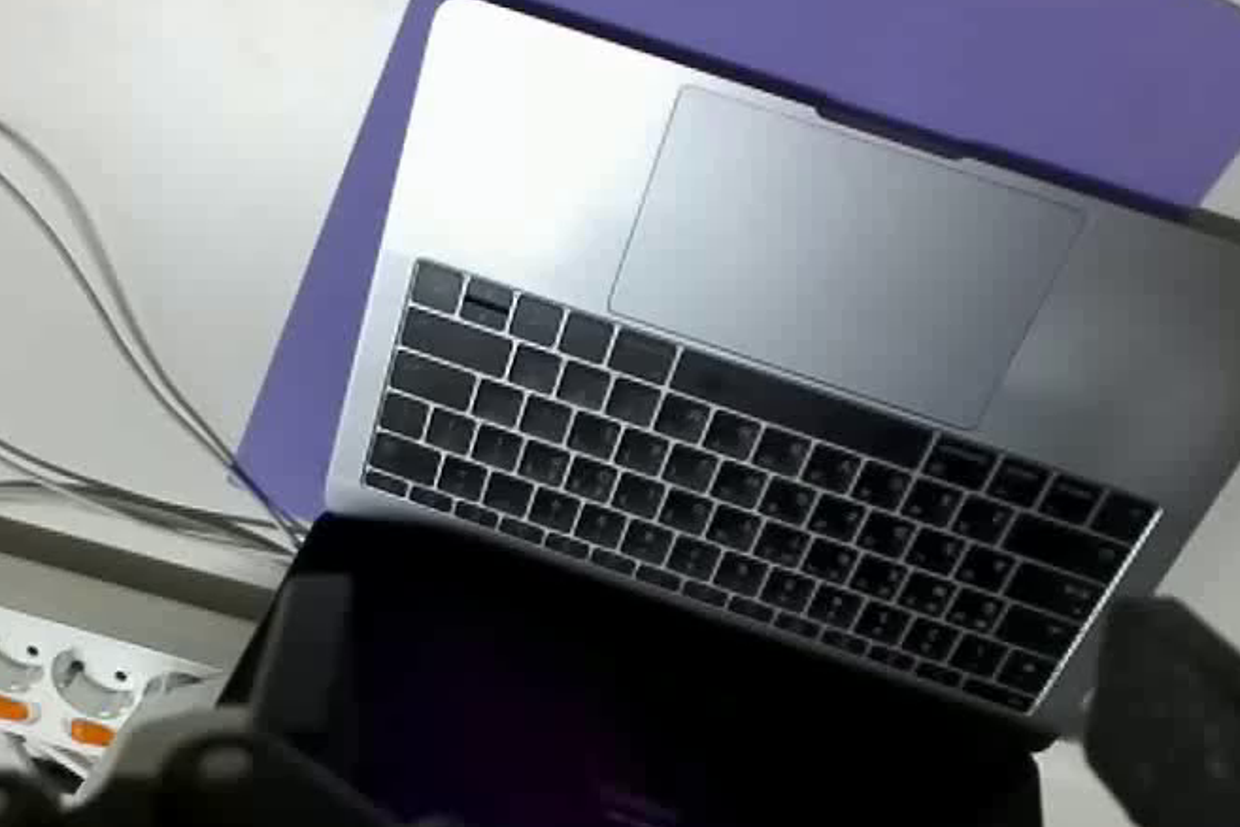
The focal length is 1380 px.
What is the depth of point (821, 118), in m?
0.449
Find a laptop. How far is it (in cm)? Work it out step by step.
Pixel: (829, 378)
Endpoints: (380, 249), (1212, 498)
Apparent size = √((1212 − 380)² + (498 − 249)²) = 868 px
Physical size ≈ 30.5 cm
Depth = focal length × physical size / apparent size = 1380 × 30.5 / 868 = 48.5 cm
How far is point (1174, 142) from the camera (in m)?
0.437
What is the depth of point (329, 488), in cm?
56.0
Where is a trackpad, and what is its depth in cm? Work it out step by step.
Pixel: (854, 265)
Endpoints: (645, 196), (1032, 320)
Apparent size = √((1032 − 645)² + (320 − 196)²) = 406 px
Physical size ≈ 13.6 cm
Depth = focal length × physical size / apparent size = 1380 × 13.6 / 406 = 46.2 cm
